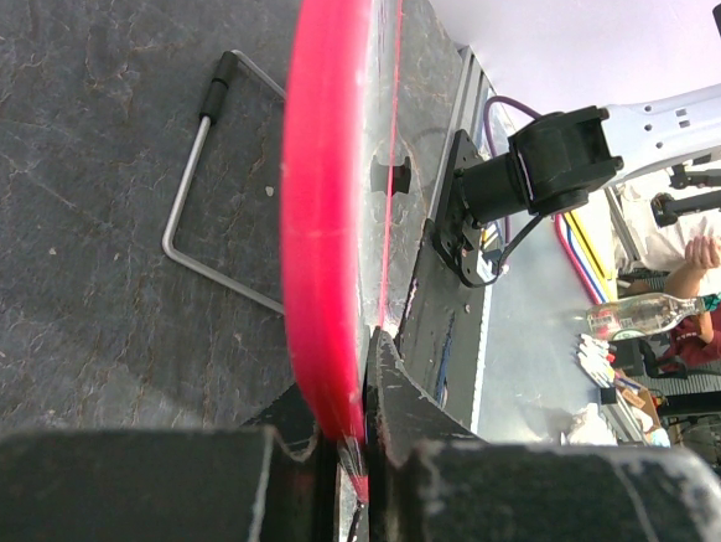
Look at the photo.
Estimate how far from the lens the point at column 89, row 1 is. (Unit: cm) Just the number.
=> 24.1
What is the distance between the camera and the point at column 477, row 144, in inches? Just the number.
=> 25.1
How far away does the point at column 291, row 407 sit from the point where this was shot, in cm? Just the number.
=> 9.0
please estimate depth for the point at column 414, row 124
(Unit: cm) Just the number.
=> 50.3
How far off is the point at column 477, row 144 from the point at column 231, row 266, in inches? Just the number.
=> 18.2
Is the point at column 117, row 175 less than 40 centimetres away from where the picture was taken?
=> yes
